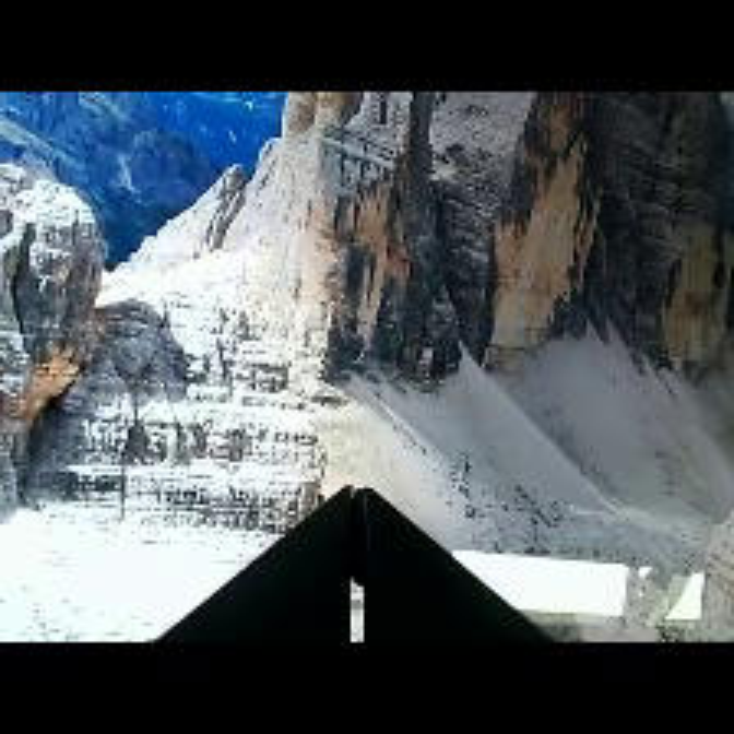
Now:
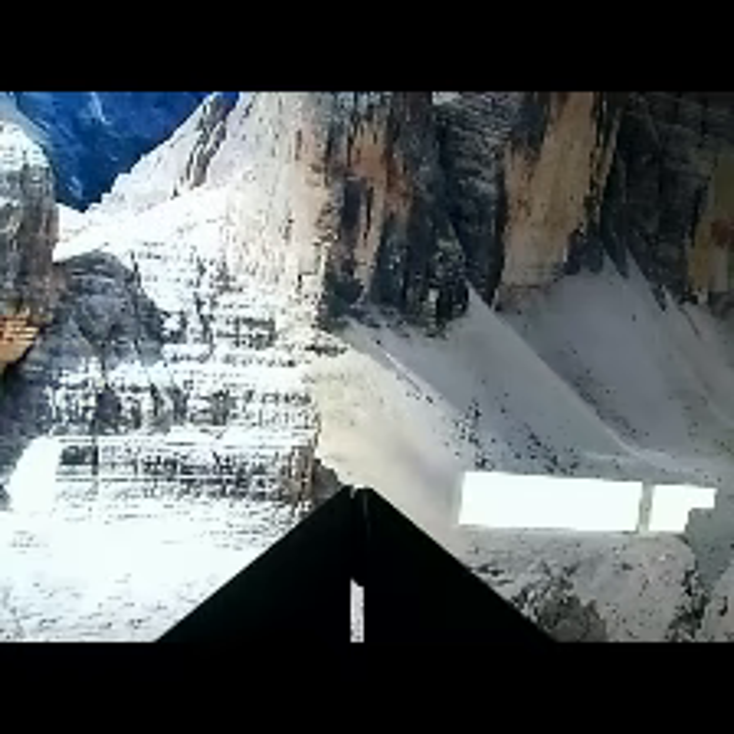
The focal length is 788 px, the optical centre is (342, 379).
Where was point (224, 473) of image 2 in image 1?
[238, 505]
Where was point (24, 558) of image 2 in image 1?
[55, 576]
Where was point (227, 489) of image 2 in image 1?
[240, 521]
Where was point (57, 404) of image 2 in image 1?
[92, 435]
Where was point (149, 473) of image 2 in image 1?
[170, 502]
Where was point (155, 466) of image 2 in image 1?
[176, 496]
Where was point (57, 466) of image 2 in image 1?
[89, 493]
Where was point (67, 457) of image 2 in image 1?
[98, 484]
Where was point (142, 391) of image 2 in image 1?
[168, 427]
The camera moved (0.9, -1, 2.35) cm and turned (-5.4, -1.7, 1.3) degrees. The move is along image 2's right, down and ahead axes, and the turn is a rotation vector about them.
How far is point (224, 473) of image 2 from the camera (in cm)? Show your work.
In image 1: (238, 505)
Lens distortion: small
Without the rotation = (238, 505) rotated by (5.4, 1.7, -1.3) degrees = (265, 431)
Disparity in y = 431 - 473 = -42 px
Pixels from centre = 431 - 379 = 52 px
Depth = (focal length × move down - pixels from centre × move ahead) / disparity = (788 × (-1) - 52 × 2.35) / (-42) = (-788 - 122.2) / (-42) = -910.2 / (-42) = 21.7 cm
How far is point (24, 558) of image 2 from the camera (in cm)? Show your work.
In image 1: (55, 576)
Lens distortion: small
Without the rotation = (55, 576) rotated by (5.4, 1.7, -1.3) degrees = (90, 503)
Disparity in x = 90 - 24 = 66 px
Pixels from centre = 90 - 342 = -252 px
Depth = (focal length × move right - pixels from centre × move ahead) / disparity = (788 × 0.9 - (-252) × 2.35) / 66 = (709.2 - (-592.2)) / 66 = 1301.4 / 66 = 19.7 cm
